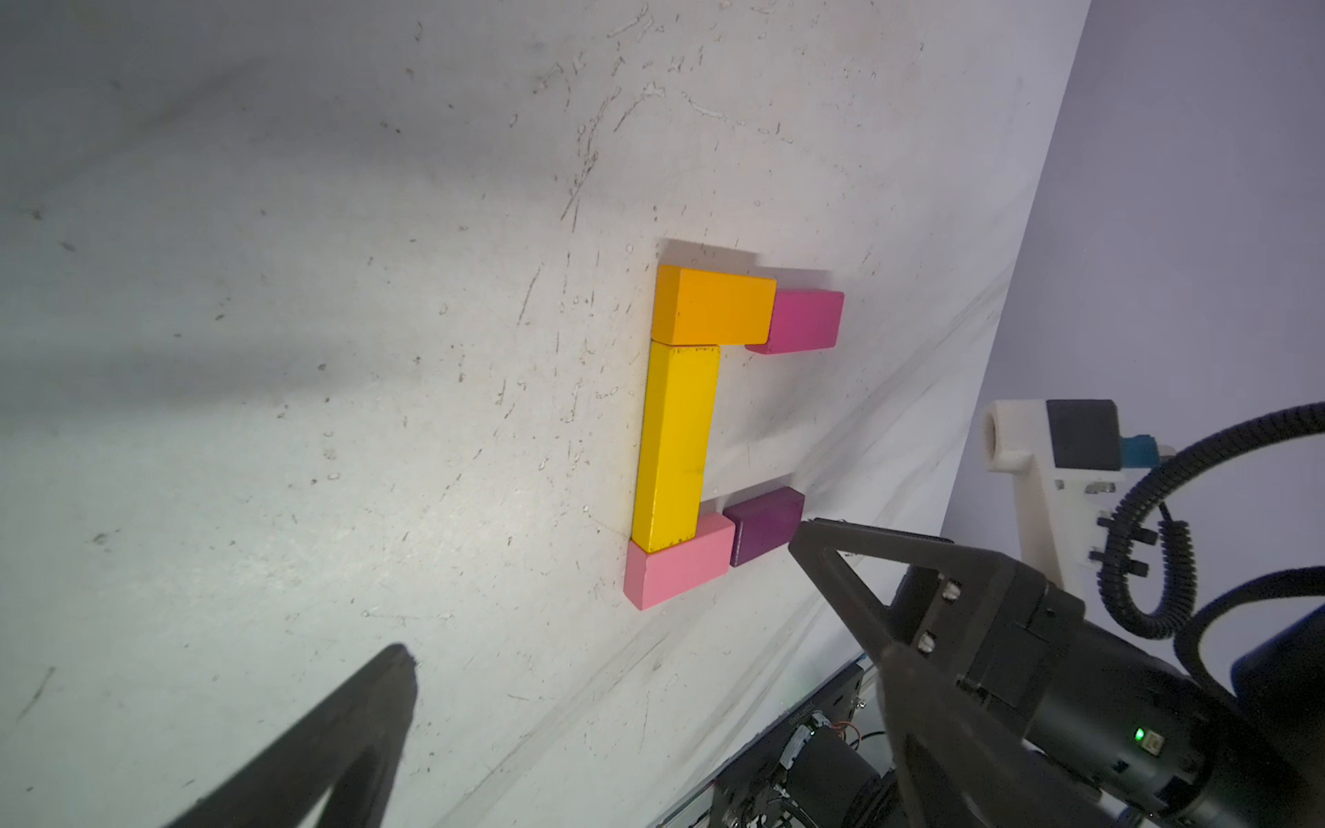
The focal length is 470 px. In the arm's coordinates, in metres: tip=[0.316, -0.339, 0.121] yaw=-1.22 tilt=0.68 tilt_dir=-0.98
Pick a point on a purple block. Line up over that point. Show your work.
Purple block: pixel (766, 519)
Where the gripper would land: (482, 483)
Offset right in the picture ≈ 0.152 m
Offset up in the picture ≈ -0.064 m
Picture right, in the arm's axes = (cos(yaw), sin(yaw)) = (cos(-1.22), sin(-1.22)) = (0.344, -0.939)
Picture up, in the arm's axes = (-sin(yaw), cos(yaw)) = (0.939, 0.344)
Move = offset right × picture right + offset up × picture up = 0.152 × (0.344, -0.939) + (-0.064) × (0.939, 0.344) = (-0.008, -0.165) m
Goal = tip + move = (0.316, -0.339) + (-0.008, -0.165) = (0.308, -0.504) m
Length of the move = √((-0.008)² + (-0.165)²) = 0.165 m
Lined up before the move (within 0.02 m)? 0.165 ≥ 0.02, so no
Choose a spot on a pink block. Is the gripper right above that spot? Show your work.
Pink block: pixel (664, 573)
Where the gripper would land: (482, 483)
Offset right in the picture ≈ 0.077 m
Offset up in the picture ≈ -0.064 m
Picture right, in the arm's axes = (cos(yaw), sin(yaw)) = (cos(-1.22), sin(-1.22)) = (0.344, -0.939)
Picture up, in the arm's axes = (-sin(yaw), cos(yaw)) = (0.939, 0.344)
Move = offset right × picture right + offset up × picture up = 0.077 × (0.344, -0.939) + (-0.064) × (0.939, 0.344) = (-0.034, -0.094) m
Goal = tip + move = (0.316, -0.339) + (-0.034, -0.094) = (0.282, -0.433) m
Length of the move = √((-0.034)² + (-0.094)²) = 0.100 m
Lined up (within 0.02 m)? 0.100 ≥ 0.02, so no
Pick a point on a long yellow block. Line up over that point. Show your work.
Long yellow block: pixel (683, 369)
Where the gripper would land: (482, 483)
Offset right in the picture ≈ 0.083 m
Offset up in the picture ≈ 0.031 m
Picture right, in the arm's axes = (cos(yaw), sin(yaw)) = (cos(-1.22), sin(-1.22)) = (0.344, -0.939)
Picture up, in the arm's axes = (-sin(yaw), cos(yaw)) = (0.939, 0.344)
Move = offset right × picture right + offset up × picture up = 0.083 × (0.344, -0.939) + 0.031 × (0.939, 0.344) = (0.058, -0.067) m
Goal = tip + move = (0.316, -0.339) + (0.058, -0.067) = (0.374, -0.406) m
Length of the move = √(0.058² + (-0.067)²) = 0.089 m
Lined up before the move (within 0.02 m)? 0.089 ≥ 0.02, so no
